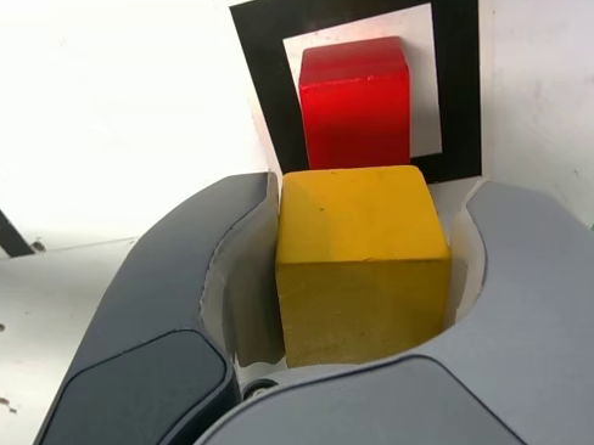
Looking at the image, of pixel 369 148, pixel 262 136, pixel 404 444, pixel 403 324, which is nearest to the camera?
pixel 404 444

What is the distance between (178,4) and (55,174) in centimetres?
12.0

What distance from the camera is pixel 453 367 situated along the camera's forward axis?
0.201 feet

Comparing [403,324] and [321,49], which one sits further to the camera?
[321,49]

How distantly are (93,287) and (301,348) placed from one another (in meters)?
0.233

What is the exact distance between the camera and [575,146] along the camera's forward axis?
22.7 cm

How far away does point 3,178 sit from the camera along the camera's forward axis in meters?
0.256

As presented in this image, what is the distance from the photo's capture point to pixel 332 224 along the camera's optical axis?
0.115 meters

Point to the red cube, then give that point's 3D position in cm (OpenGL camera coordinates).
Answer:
[356,102], at (2.2, 4.4, -17.6)

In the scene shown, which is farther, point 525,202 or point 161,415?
point 525,202

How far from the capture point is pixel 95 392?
0.067 m

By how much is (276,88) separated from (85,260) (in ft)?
0.557

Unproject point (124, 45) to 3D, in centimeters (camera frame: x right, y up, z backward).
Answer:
(-7.6, 7.8, -20.6)

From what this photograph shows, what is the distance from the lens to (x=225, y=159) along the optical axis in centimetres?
24.2

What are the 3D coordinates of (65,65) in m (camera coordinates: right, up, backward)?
(-0.107, 0.073, -0.213)

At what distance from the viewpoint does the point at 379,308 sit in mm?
112

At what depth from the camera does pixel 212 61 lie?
209 millimetres

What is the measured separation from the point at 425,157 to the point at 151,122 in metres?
0.135

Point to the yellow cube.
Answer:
(358, 259)
